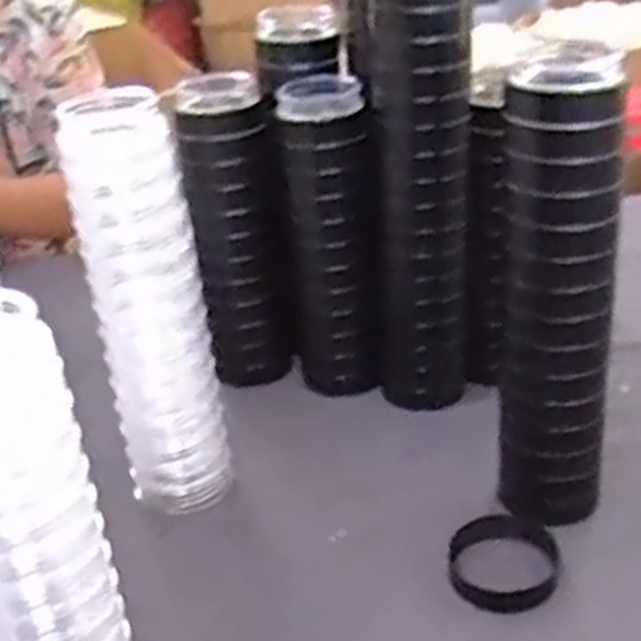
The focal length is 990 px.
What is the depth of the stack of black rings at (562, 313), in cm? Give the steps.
Edges: (565, 43), (556, 527)
Physical size ≈ 30.0 cm
Size in pixels = √((565 - 556)² + (527 - 43)²) = 484 px
Distance = focal length × physical size / size in pixels = 990 × 30.0 / 484 = 61.4 cm
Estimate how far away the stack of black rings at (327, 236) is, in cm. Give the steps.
Edges: (319, 75), (352, 395)
Physical size ≈ 24.9 cm
Size in pixels = √((352 - 319)² + (395 - 75)²) = 322 px
Distance = focal length × physical size / size in pixels = 990 × 24.9 / 322 = 76.6 cm
